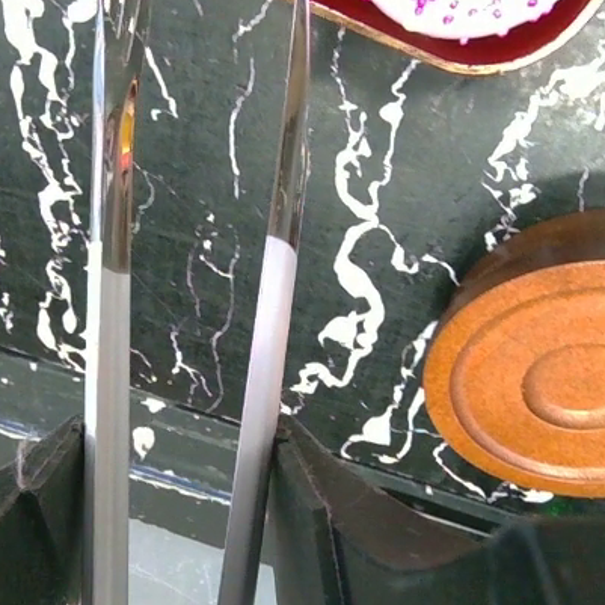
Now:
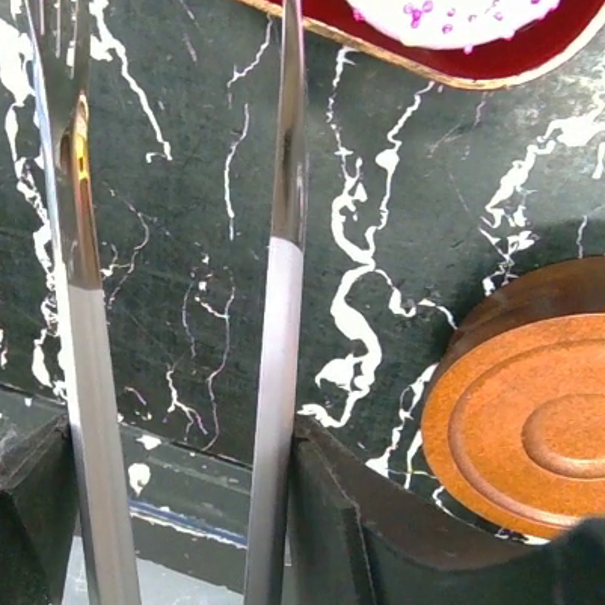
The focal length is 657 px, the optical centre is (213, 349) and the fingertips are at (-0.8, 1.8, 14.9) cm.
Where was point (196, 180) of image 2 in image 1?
[202, 137]
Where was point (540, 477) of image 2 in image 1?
[540, 429]
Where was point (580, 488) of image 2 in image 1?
[578, 439]
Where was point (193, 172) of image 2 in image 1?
[199, 129]
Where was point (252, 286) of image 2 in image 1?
[255, 244]
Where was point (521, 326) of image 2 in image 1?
[522, 276]
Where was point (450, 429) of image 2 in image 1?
[451, 382]
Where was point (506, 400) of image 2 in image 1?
[506, 352]
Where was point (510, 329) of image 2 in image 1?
[512, 279]
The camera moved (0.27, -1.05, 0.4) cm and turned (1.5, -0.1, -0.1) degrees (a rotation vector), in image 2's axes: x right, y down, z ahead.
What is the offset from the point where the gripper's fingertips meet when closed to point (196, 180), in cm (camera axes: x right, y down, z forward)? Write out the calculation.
Match in image 1: (202, 137)
Lens distortion: small
Without the rotation = (202, 137) rotated by (-1.5, 0.1, 0.1) degrees = (204, 156)
Disparity in y = 156 - 180 = -24 px
Pixels from centre = 156 - 349 = -193 px
Depth = (focal length * move down - pixels from centre * move ahead) / disparity = (657 * (-1.05) - (-193) * 0.4) / (-24) = (-689.85 - (-77.2)) / (-24) = -612.65 / (-24) = 25.5 cm
Right of the camera = (x - centre x) * depth / focal length = (196 - 213) * 25.5 / 657 = -0.7 cm
Down from the camera = (y - centre y) * depth / focal length = (180 - 349) * 25.5 / 657 = -6.6 cm
Offset = (right, down, depth) - fingertips = (-0.7, -6.6, 25.5) - (-0.8, 1.8, 14.9) = (0.1, -8.4, 10.6) cm
Between the fingers? no
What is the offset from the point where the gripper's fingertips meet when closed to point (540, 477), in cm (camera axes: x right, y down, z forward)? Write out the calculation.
Match in image 1: (540, 429)
Lens distortion: small
Without the rotation = (540, 429) rotated by (-1.5, 0.1, 0.1) degrees = (542, 447)
Disparity in y = 447 - 477 = -30 px
Pixels from centre = 447 - 349 = 98 px
Depth = (focal length * move down - pixels from centre * move ahead) / disparity = (657 * (-1.05) - 98 * 0.4) / (-30) = (-689.85 - 39.2) / (-30) = -729.05 / (-30) = 24.3 cm
Right of the camera = (x - centre x) * depth / focal length = (540 - 213) * 24.3 / 657 = 12.1 cm
Down from the camera = (y - centre y) * depth / focal length = (477 - 349) * 24.3 / 657 = 4.7 cm
Offset = (right, down, depth) - fingertips = (12.1, 4.7, 24.3) - (-0.8, 1.8, 14.9) = (12.9, 2.9, 9.4) cm
Between the fingers? no
